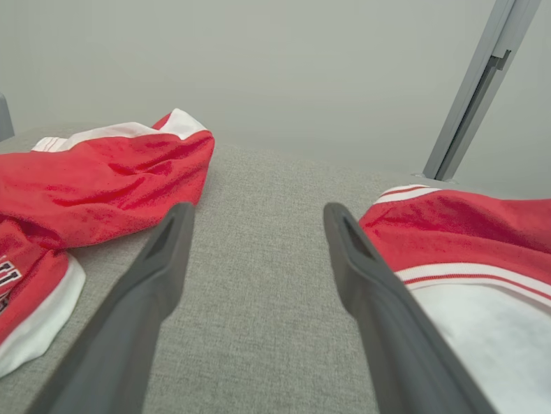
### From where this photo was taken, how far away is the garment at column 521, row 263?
The garment at column 521, row 263 sits about 21.0 cm away.

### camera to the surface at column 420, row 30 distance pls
Its depth is about 58.8 cm.

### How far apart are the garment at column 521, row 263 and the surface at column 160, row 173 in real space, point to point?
Somewhere around 26.0 cm.

